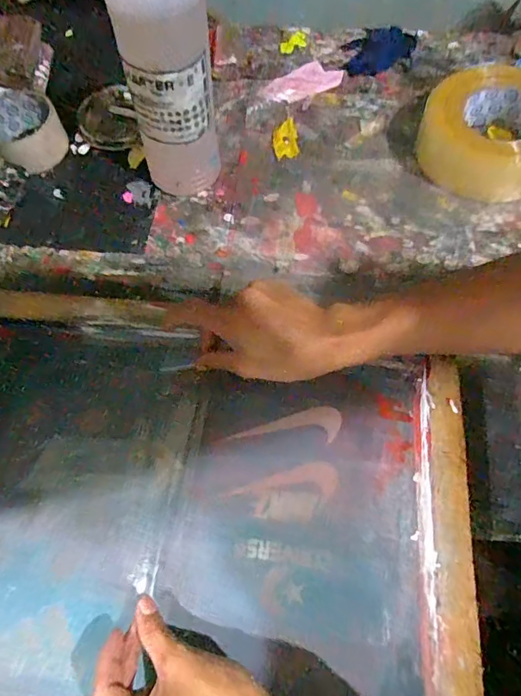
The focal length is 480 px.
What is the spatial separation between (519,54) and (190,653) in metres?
0.761

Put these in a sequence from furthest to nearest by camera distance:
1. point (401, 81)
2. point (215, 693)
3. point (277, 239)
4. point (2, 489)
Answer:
point (401, 81)
point (277, 239)
point (2, 489)
point (215, 693)

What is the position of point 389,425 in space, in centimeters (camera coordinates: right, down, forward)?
(11.2, 6.7, 43.0)

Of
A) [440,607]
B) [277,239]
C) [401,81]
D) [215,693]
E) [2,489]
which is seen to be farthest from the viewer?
[401,81]

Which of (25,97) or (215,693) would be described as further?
(25,97)

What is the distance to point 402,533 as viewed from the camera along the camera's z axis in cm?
39.3

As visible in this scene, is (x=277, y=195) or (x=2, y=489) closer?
(x=2, y=489)

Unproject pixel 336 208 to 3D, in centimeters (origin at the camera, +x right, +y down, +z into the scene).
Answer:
(8.3, -15.5, 53.5)

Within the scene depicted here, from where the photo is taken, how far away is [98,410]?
43.1 centimetres

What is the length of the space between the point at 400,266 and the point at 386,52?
333mm

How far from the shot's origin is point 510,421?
1.435 feet

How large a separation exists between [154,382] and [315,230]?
0.238 metres

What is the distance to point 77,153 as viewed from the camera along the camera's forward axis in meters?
0.574

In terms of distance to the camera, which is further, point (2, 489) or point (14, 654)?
point (2, 489)

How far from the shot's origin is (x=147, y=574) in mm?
384

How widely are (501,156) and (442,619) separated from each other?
1.497 feet

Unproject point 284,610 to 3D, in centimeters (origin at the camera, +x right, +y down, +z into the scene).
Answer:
(1.8, 20.1, 37.8)

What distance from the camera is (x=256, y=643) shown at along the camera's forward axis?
367 millimetres

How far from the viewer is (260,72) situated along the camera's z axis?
2.046 ft

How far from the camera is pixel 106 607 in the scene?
0.376m

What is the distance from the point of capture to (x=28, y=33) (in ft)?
1.898

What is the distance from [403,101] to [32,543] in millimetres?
631

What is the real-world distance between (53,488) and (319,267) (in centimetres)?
32.8
